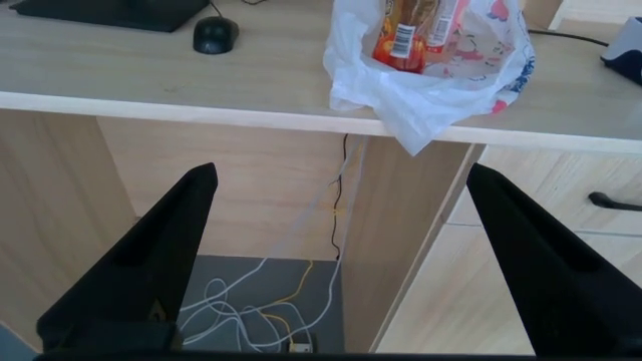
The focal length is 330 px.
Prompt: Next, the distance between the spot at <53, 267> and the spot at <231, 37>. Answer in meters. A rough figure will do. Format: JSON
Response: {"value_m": 0.69}

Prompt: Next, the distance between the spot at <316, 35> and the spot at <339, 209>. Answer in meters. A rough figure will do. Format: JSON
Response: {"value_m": 0.63}

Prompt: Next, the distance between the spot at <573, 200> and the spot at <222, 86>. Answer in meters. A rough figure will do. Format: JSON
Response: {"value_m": 0.45}

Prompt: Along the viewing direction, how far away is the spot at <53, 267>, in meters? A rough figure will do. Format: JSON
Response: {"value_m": 0.74}

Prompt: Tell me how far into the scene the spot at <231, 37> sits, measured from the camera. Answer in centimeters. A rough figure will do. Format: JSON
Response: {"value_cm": 42}

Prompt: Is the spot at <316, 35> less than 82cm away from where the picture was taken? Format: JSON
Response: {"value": true}

